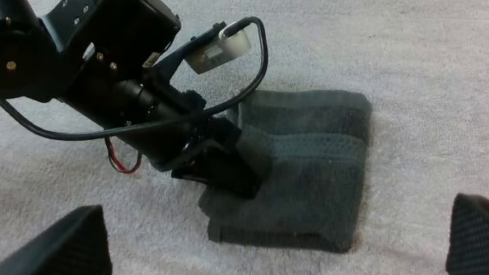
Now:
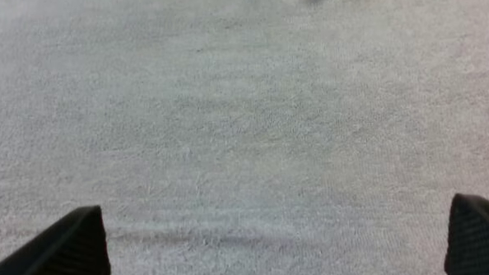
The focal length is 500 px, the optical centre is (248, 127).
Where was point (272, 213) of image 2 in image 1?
[435, 233]
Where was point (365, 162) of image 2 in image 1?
out of view
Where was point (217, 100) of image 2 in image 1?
[387, 98]
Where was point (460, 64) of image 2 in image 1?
out of view
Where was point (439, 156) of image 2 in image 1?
out of view
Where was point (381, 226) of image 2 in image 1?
out of view
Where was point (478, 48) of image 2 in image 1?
out of view
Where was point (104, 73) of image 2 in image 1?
[275, 49]
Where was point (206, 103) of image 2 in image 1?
[375, 100]
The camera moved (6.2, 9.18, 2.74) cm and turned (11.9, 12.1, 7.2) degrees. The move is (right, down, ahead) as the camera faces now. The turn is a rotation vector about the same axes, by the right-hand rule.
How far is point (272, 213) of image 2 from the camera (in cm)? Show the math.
Match in image 1: (435, 233)
Lens distortion: small
Without the rotation = (435, 233) rotated by (-11.9, -12.1, -7.2) degrees = (348, 320)
Parallax in y = 320 − 213 = 107 px
Pixels from centre = 320 − 127 = 193 px
Depth = (focal length × move down − pixels from centre × move ahead) ÷ parallax = (500 × 9.18 − 193 × 2.74) ÷ 107 = (4590 − 528.82) ÷ 107 = 4061.18 ÷ 107 = 38.0 cm
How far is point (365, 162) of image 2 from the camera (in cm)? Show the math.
Match in image 1: out of view, so can't triangulate
Estimated depth ≈ 39.9 cm
